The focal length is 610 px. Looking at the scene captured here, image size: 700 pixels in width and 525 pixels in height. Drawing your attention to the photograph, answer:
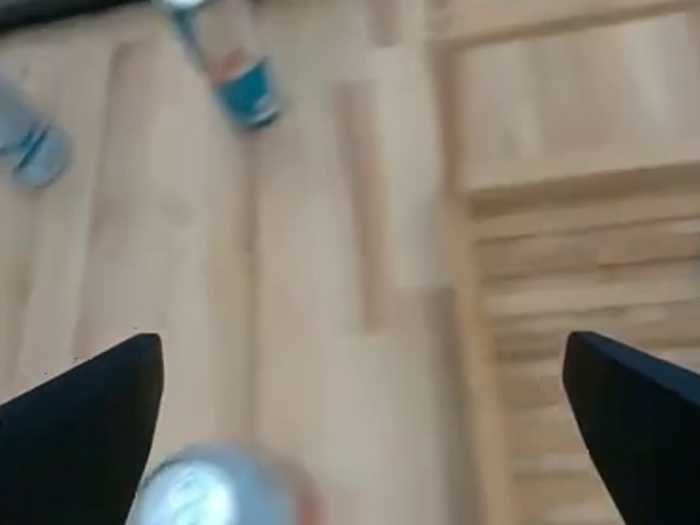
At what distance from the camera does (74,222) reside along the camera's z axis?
47.4 centimetres

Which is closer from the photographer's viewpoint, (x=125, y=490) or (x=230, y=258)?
(x=125, y=490)

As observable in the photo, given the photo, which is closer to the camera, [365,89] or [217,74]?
[217,74]

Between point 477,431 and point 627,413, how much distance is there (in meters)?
0.27

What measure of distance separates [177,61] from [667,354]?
43.3 centimetres

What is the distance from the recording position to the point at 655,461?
0.282 ft

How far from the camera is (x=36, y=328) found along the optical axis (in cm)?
44.3

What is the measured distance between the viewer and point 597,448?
3.94 inches

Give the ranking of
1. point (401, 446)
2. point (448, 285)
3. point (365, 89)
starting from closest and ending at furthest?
point (401, 446)
point (448, 285)
point (365, 89)

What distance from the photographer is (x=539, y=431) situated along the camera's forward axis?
1.181ft

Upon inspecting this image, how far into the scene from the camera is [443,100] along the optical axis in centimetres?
45.7

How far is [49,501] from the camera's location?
69mm

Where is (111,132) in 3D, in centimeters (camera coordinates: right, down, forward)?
(-20.1, -10.9, 50.3)

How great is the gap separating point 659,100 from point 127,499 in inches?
17.54

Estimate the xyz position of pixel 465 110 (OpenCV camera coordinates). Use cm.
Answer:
(8.4, -11.2, 45.4)

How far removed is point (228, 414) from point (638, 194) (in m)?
0.30

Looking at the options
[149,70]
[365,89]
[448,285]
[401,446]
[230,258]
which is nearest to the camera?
[401,446]

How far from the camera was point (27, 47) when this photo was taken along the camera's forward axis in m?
0.56

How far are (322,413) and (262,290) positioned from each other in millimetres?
95

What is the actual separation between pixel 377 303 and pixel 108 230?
0.22 m

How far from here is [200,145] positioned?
0.48 metres

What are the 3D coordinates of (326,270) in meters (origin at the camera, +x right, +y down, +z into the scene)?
(-0.017, 0.005, 0.423)

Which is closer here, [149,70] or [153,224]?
[153,224]
